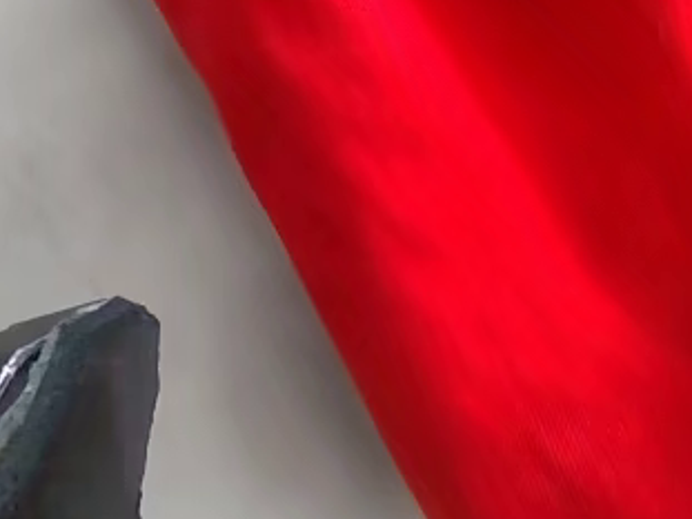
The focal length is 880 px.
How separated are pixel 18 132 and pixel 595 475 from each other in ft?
0.317

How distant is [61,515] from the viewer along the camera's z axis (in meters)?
0.071

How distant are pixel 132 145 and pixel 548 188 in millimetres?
62

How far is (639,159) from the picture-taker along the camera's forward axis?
109 mm

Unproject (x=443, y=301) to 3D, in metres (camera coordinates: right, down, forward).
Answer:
(0.012, 0.005, 0.106)

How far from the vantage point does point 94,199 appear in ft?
0.432

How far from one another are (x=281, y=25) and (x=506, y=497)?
0.064 metres

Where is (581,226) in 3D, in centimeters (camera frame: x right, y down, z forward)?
(3.0, -0.4, 10.8)

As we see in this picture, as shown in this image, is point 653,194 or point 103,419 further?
point 653,194

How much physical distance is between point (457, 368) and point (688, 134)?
41 mm

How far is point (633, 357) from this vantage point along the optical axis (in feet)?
0.349

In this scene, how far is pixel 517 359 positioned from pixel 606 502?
2.0 cm

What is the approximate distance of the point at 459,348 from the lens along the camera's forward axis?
4.15 inches

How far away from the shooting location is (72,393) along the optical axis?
0.075 meters

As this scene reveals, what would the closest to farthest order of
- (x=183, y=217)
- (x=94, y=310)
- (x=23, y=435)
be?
(x=23, y=435)
(x=94, y=310)
(x=183, y=217)

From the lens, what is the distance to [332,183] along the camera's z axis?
107 millimetres

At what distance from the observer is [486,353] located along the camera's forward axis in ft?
0.346

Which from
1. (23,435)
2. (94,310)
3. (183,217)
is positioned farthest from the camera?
(183,217)

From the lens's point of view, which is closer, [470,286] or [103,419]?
[103,419]

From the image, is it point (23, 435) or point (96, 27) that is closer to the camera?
point (23, 435)

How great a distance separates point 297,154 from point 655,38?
0.153 ft

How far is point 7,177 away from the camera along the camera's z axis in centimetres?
13.5

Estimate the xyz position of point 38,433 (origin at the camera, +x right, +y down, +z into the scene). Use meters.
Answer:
(-0.024, 0.013, 0.069)
